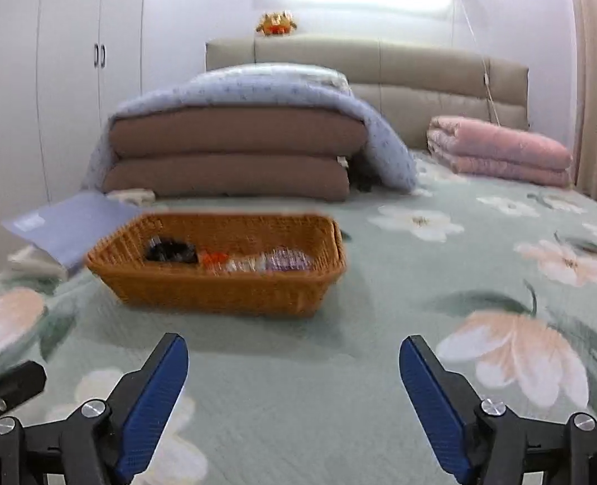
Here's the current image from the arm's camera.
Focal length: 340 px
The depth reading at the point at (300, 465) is 0.2 m.
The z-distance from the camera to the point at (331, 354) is 0.3 m.
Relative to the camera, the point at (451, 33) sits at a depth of 1.6 m.
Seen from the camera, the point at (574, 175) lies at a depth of 1.7 m.
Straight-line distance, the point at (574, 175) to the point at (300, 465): 2.4 m.
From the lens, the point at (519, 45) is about 1.6 m away.
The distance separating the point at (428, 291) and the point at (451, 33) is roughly 1.9 m.
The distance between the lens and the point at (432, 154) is 1.6 m.
